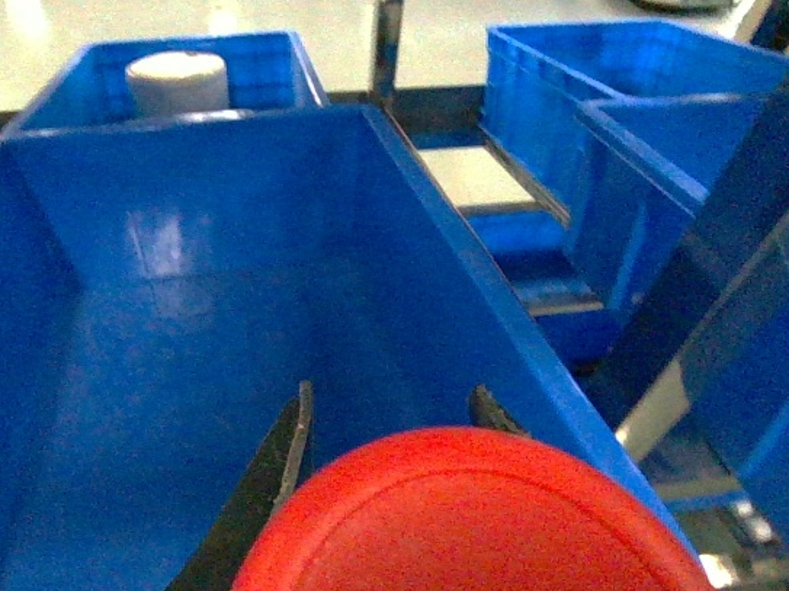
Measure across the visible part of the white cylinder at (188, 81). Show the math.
Physical span ≈ 13.7 cm
Endpoints: (129, 87), (227, 78)
Span in pixels = sqrt((227 - 129)^2 + (87 - 78)^2) = 98 px
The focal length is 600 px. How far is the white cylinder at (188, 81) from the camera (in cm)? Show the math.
Distance from the camera = focal length * physical span / span in pixels = 600 * 13.7 / 98 = 83.9 cm
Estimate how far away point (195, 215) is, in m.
0.590
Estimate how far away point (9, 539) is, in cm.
39.7
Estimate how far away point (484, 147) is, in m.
1.026
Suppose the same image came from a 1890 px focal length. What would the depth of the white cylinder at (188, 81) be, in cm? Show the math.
Distance from the camera = focal length * physical span / span in pixels = 1890 * 13.7 / 98 = 264.2 cm
